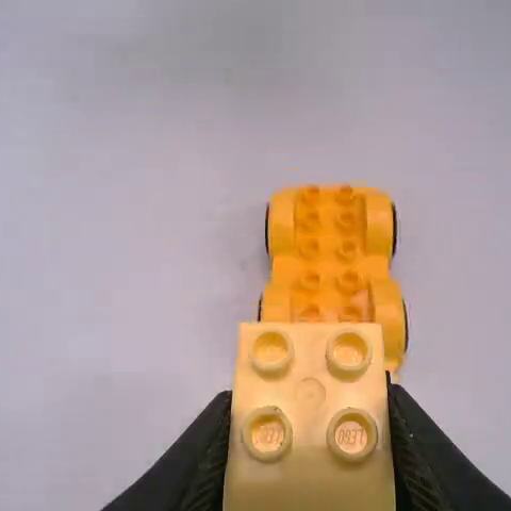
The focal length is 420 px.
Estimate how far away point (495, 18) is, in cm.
32.0
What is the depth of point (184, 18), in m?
0.33
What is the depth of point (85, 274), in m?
0.21
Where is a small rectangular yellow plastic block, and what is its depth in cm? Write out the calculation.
Pixel: (310, 446)
Edges: (232, 416), (388, 416)
Apparent size = 388 - 232 = 156 px
Real size ≈ 3.1 cm
Distance from the camera = focal length * real size / apparent size = 420 * 3.1 / 156 = 8.3 cm
